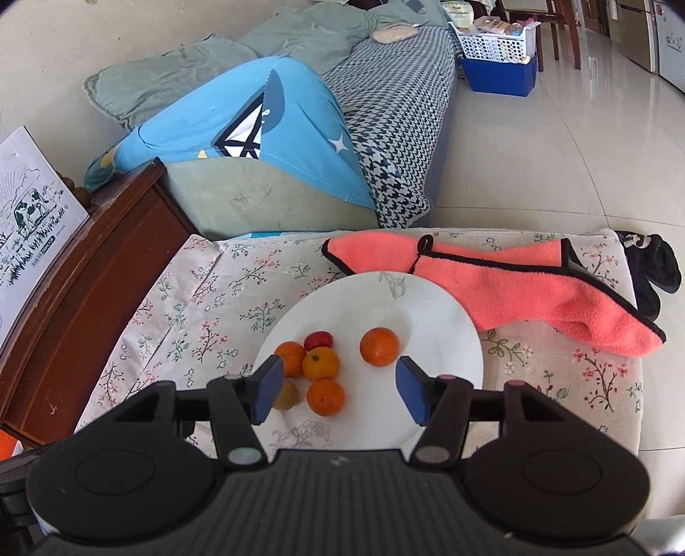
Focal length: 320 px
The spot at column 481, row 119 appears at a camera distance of 111.4 cm.
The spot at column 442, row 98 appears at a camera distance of 88.7 cm.
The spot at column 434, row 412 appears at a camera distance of 7.4 cm.
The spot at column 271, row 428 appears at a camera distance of 24.7 cm.
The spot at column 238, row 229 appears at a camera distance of 49.3 cm.
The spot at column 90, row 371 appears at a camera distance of 33.8 cm.
